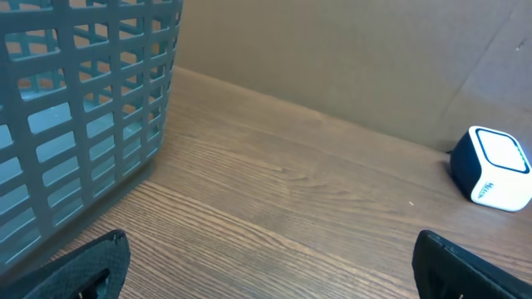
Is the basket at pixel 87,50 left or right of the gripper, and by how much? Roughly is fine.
It comes to 5 inches left.
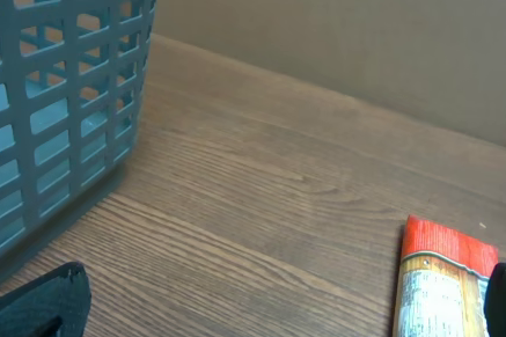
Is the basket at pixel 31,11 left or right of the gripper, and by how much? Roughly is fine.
It comes to 5 inches left.
